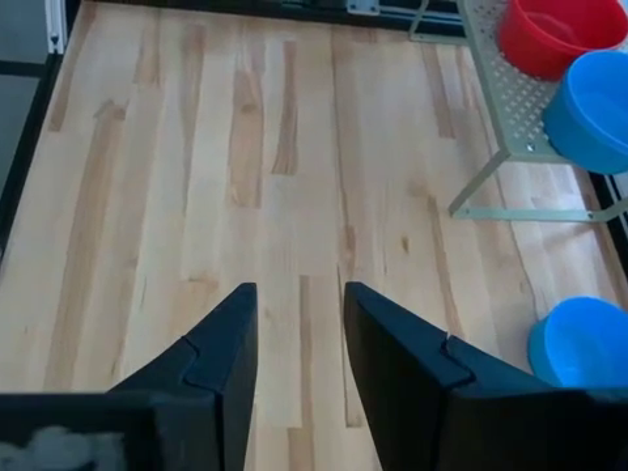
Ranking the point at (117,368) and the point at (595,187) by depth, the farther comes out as the point at (595,187).
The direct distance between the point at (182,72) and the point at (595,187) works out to 582 mm.
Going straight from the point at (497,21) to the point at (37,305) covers 589 mm.
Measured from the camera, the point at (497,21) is 503 mm away.
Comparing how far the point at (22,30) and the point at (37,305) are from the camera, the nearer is the point at (37,305).
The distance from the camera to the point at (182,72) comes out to 564 mm.
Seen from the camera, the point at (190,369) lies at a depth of 62 mm.
